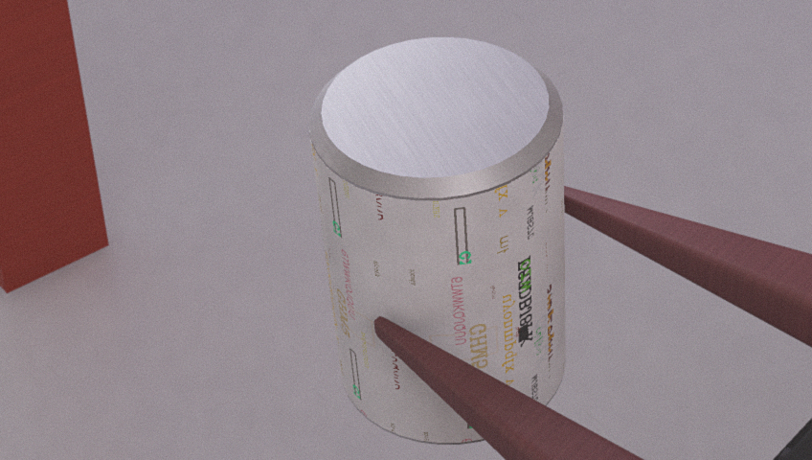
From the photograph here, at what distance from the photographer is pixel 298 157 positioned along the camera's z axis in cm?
261.9

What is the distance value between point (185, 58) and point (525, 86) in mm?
2328

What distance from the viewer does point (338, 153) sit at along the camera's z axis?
509 millimetres

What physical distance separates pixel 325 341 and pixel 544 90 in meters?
1.823

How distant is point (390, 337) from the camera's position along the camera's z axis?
52.6 cm

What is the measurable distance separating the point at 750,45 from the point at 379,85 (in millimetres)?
2355

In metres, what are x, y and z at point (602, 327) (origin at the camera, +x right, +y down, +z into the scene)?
(0.255, 0.126, 2.340)

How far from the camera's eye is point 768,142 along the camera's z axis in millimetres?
2625

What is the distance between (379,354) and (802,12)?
244.3cm

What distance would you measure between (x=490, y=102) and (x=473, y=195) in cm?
3.6

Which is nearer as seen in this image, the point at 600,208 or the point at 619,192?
the point at 600,208

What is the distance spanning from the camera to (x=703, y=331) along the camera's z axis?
2.331 m

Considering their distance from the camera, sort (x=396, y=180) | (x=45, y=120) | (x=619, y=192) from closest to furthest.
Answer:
(x=396, y=180) → (x=45, y=120) → (x=619, y=192)

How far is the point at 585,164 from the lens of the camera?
259.5cm

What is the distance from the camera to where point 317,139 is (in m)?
0.517

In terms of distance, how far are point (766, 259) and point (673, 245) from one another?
2.8 centimetres

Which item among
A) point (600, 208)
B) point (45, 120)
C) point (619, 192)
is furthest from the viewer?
point (619, 192)

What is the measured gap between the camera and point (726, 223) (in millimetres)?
2490

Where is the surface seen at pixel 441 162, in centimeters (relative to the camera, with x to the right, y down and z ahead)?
(1.0, -1.9, 50.2)

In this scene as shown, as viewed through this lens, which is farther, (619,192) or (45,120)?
(619,192)

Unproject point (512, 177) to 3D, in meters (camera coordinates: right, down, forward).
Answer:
(0.030, -0.014, 0.501)

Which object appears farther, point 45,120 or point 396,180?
point 45,120

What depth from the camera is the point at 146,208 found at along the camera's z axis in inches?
99.98
